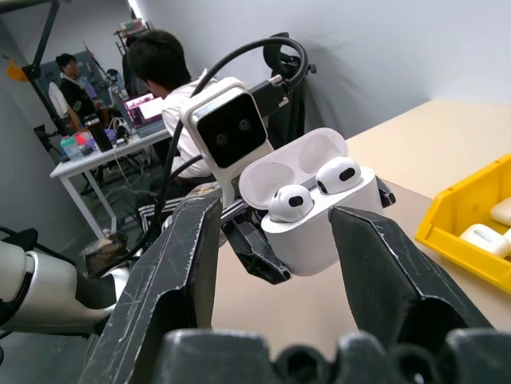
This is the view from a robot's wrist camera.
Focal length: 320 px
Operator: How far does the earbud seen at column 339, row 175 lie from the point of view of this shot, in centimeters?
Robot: I'd say 14 cm.
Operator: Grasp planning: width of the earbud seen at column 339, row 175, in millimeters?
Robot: I'd say 21 mm.
